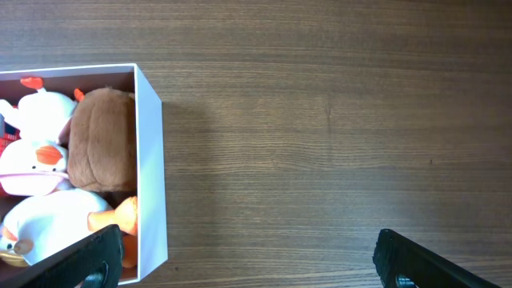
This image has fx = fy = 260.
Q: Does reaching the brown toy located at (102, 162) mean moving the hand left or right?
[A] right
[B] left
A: B
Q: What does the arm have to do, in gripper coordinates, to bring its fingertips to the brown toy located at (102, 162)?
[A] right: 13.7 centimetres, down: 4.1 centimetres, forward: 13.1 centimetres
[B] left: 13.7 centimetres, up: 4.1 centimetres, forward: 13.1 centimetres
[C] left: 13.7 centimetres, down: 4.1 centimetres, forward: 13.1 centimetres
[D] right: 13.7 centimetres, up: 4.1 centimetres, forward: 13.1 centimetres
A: C
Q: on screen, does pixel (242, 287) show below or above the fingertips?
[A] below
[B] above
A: A
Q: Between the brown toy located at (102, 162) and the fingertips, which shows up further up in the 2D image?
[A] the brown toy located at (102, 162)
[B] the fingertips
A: A
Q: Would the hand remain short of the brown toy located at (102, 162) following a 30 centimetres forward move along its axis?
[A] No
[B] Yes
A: A
